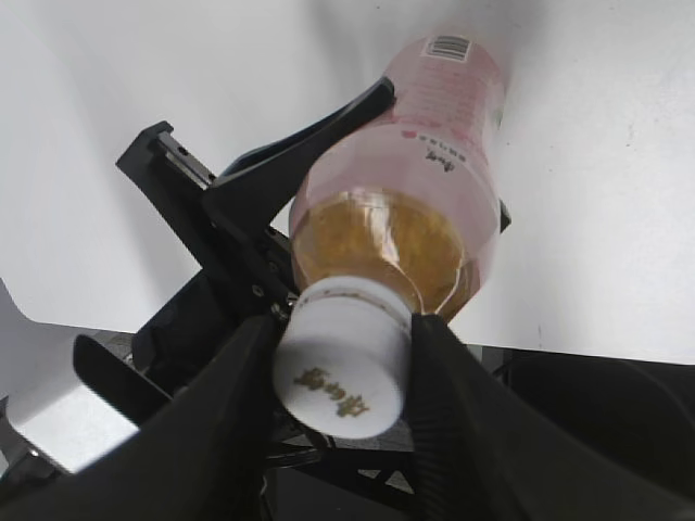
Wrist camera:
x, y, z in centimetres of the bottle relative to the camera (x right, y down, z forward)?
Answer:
(1.1, -0.6, 13.1)
